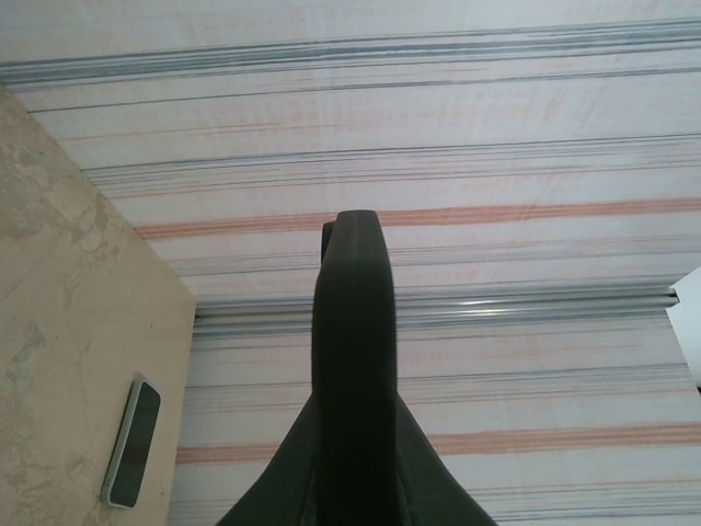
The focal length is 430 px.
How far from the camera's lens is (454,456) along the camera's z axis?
29.40 inches

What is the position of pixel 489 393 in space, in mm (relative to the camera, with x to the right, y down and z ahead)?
(267, 249, 793)

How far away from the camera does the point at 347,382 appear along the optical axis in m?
0.062

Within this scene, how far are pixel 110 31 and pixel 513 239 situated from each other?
575mm

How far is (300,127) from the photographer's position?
44.7 centimetres

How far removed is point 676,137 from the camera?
0.479m

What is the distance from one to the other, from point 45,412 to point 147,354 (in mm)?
205

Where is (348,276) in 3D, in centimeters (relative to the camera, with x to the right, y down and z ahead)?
(0.0, 0.3, 6.8)

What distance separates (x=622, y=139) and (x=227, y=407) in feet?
2.442

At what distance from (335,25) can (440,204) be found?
0.292 meters

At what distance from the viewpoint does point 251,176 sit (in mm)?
516

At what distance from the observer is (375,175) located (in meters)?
0.522

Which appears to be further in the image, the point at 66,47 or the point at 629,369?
the point at 629,369

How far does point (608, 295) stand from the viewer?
2.765 ft

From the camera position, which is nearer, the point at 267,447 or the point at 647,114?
the point at 647,114

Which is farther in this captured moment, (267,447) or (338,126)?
(267,447)

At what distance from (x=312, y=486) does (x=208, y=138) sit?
1.471 ft

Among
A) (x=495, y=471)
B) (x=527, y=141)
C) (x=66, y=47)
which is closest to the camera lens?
(x=66, y=47)

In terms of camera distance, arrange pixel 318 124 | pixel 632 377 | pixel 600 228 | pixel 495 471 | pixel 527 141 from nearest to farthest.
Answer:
1. pixel 318 124
2. pixel 527 141
3. pixel 600 228
4. pixel 495 471
5. pixel 632 377

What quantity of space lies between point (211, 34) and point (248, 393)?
63.6cm

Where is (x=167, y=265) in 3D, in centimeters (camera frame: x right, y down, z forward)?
(-29.3, 0.9, 69.7)

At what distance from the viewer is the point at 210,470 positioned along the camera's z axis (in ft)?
2.446

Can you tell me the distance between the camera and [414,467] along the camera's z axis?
0.065m
